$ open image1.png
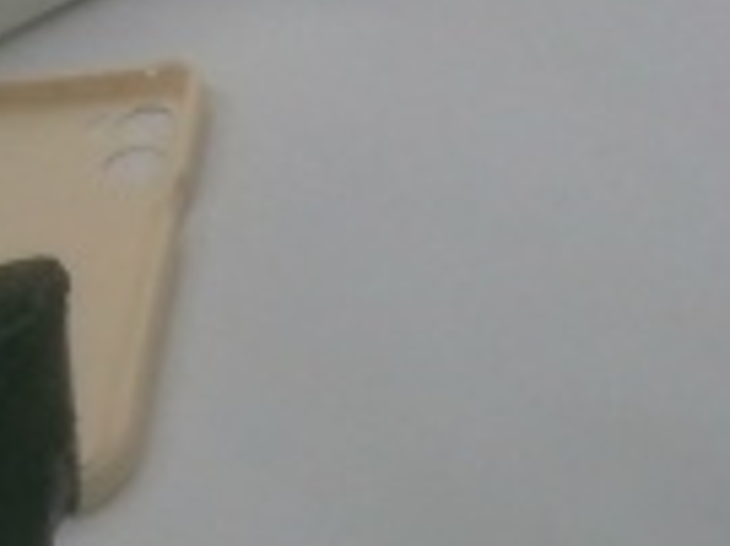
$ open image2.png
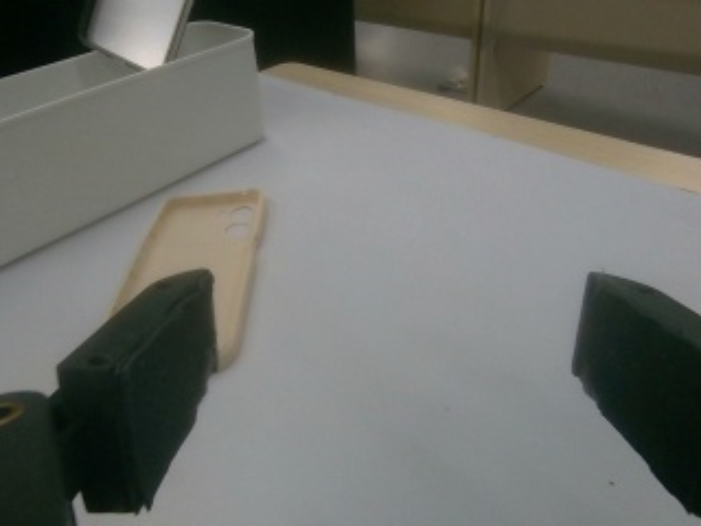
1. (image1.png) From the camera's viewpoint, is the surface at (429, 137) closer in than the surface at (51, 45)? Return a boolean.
True
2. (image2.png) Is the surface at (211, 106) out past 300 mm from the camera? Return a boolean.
True
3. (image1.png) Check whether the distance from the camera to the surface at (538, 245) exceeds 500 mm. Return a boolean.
False
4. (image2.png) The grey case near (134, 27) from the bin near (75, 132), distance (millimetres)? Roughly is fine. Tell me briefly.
Best guess: 114 mm.
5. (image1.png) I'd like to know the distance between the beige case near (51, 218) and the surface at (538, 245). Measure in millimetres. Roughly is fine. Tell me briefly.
About 138 mm, straight-line.
